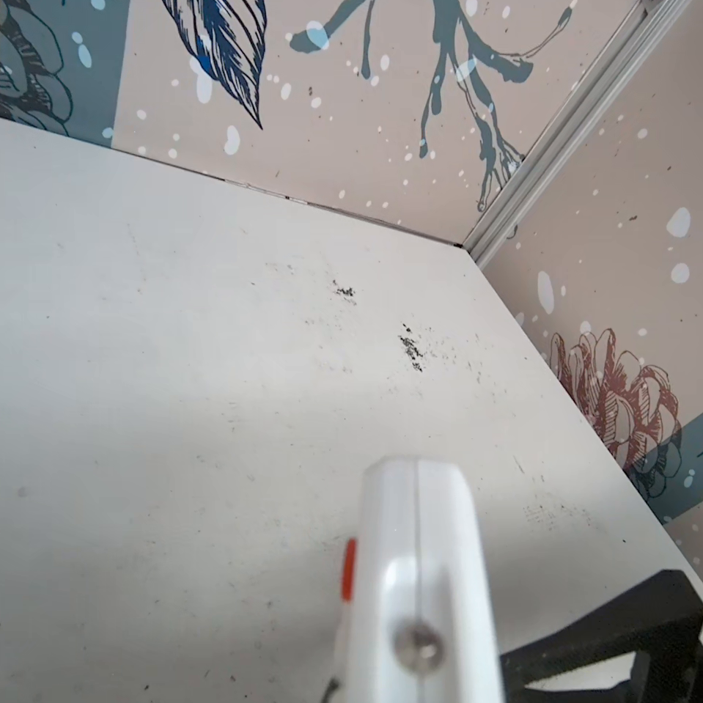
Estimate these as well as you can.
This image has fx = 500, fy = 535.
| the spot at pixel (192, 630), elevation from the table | 0.0 centimetres |
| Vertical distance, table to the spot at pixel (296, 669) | 0.0 centimetres |
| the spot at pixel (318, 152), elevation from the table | 4.3 centimetres |
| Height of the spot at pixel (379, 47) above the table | 16.4 centimetres |
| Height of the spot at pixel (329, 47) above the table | 14.1 centimetres |
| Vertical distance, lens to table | 26.6 centimetres |
